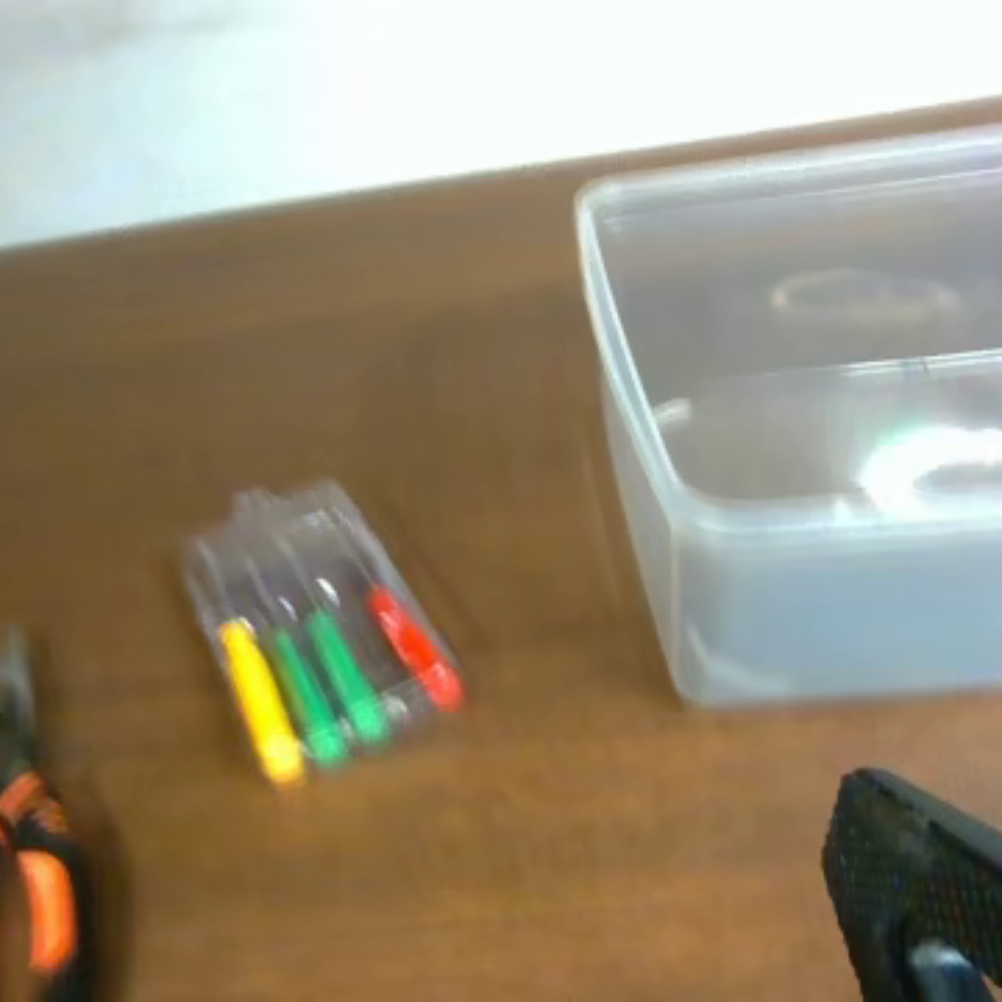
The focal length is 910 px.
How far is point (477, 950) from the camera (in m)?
0.246
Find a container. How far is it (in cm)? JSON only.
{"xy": [944, 332], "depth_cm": 38.2}
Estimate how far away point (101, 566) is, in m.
0.377
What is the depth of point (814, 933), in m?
0.237
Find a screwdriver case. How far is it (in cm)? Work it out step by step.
Location: (338, 666)
Edge pixels: (218, 660), (403, 583)
Size in the image = sqrt((403 - 218)**2 + (660 - 583)**2) = 200 px
Real size ~ 7.1 cm
Distance from the camera = focal length * real size / size in the image = 910 * 7.1 / 200 = 32.3 cm
